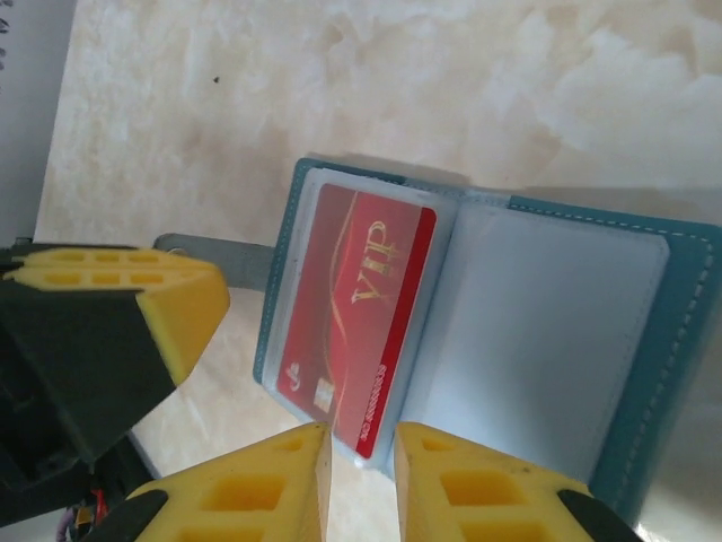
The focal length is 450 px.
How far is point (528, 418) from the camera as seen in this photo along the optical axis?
118 mm

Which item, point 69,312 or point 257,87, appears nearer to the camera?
point 69,312

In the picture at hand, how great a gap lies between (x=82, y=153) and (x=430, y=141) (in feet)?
1.142

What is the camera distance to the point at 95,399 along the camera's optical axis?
133mm

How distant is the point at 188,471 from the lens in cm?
7.1

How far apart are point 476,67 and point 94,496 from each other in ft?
1.140

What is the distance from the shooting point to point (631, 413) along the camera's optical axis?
0.102 metres

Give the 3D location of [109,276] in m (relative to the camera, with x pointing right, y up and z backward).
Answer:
(-0.082, 0.000, -0.143)

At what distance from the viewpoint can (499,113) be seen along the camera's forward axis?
13.9 cm

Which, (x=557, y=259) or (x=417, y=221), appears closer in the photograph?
(x=557, y=259)

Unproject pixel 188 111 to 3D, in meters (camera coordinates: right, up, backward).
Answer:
(-0.103, 0.098, -0.264)

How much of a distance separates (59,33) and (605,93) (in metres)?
0.528

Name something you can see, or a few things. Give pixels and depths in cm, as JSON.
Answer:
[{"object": "open teal-blue bifold card holder", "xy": [542, 340], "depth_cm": 11.8}]

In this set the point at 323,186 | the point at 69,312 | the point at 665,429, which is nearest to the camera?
the point at 665,429

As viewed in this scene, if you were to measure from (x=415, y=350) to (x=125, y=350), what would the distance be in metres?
0.090

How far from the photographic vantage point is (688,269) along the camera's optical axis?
0.318 ft

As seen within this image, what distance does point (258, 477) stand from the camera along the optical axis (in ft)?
0.232

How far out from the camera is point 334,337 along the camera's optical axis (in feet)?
0.525
